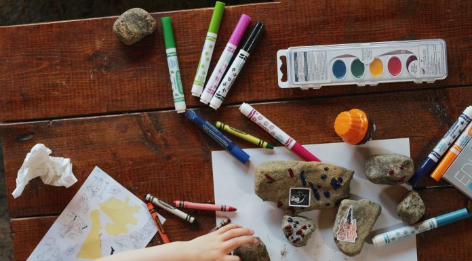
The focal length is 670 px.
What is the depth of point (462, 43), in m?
0.929
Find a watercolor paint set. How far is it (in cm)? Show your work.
Location: (363, 64)
Endpoints: (278, 68), (446, 58)
Size in pixels = √((446 - 278)² + (68 - 58)²) = 168 px
True size ≈ 23.1 cm
Depth = focal length × true size / size in pixels = 670 × 23.1 / 168 = 92.1 cm
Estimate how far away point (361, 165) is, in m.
0.937
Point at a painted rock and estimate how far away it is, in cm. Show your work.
Location: (302, 184)
Endpoints: (255, 183), (348, 186)
Size in pixels = √((348 - 255)² + (186 - 183)²) = 93 px
True size ≈ 12.8 cm
Depth = focal length × true size / size in pixels = 670 × 12.8 / 93 = 92.2 cm
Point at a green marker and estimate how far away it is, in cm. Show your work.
Location: (173, 65)
Endpoints: (165, 17), (181, 112)
Size in pixels = √((181 - 165)² + (112 - 17)²) = 96 px
True size ≈ 13.5 cm
Depth = focal length × true size / size in pixels = 670 × 13.5 / 96 = 94.2 cm
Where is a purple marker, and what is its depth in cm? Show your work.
Location: (224, 59)
Endpoints: (203, 102), (247, 15)
Size in pixels = √((247 - 203)² + (102 - 15)²) = 97 px
True size ≈ 13.5 cm
Depth = focal length × true size / size in pixels = 670 × 13.5 / 97 = 93.2 cm
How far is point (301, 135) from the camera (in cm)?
93.8
